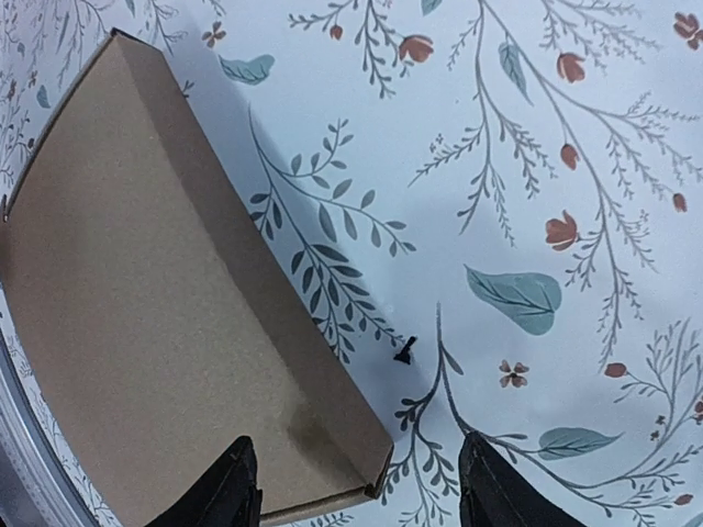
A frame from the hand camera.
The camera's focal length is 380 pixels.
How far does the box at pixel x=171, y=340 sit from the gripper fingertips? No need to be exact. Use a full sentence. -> The gap from the gripper tips to the box at pixel x=171, y=340 is around 69 mm.
